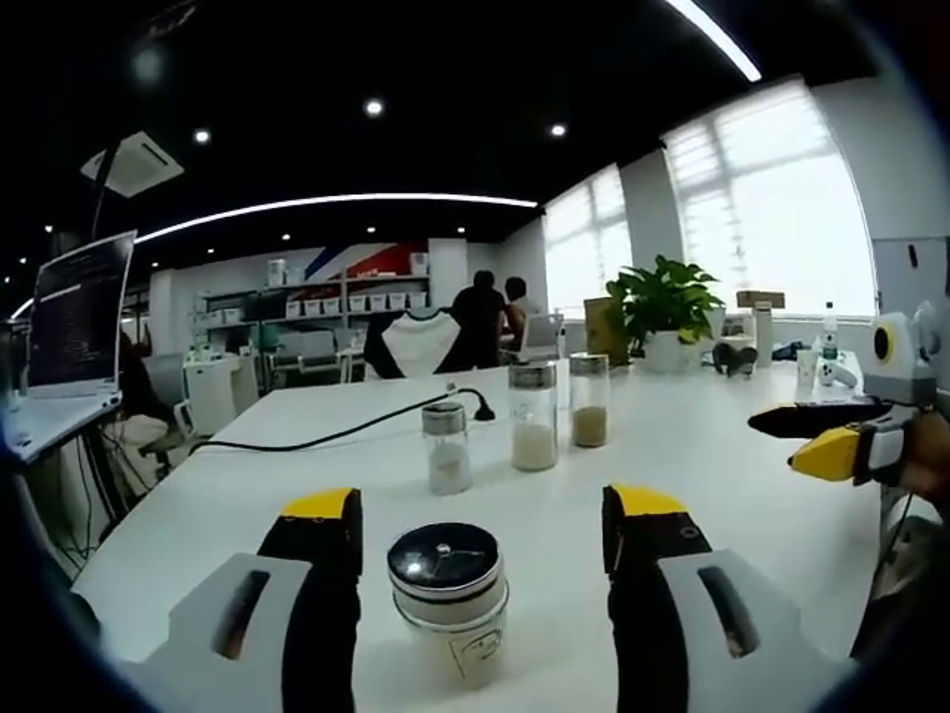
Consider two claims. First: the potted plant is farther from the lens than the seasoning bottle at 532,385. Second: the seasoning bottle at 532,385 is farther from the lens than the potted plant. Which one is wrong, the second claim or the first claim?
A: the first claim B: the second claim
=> B
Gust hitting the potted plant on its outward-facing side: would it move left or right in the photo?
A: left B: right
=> A
